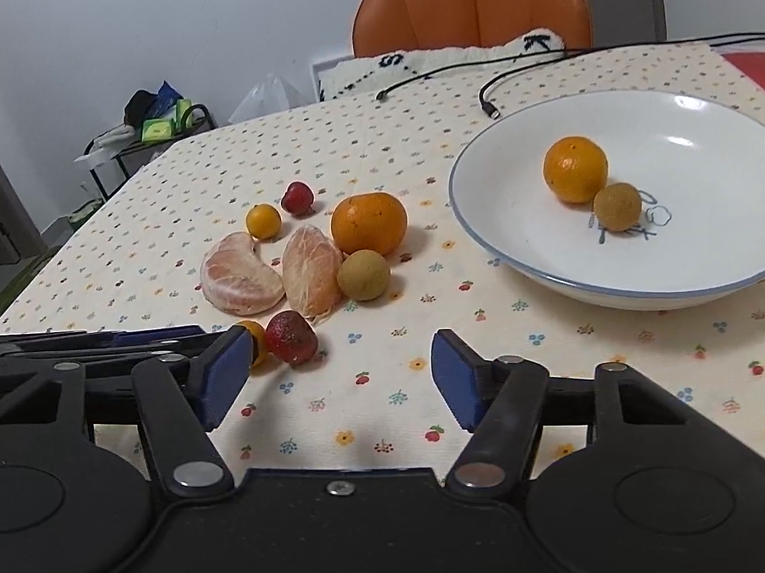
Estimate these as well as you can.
The real-world width of the dark red fruit at [292, 341] is close to 1.0 inches.
A string stretched from the orange at [575, 164] to the white blue-rimmed ceramic plate at [728, 199] would measure 3.9 inches.
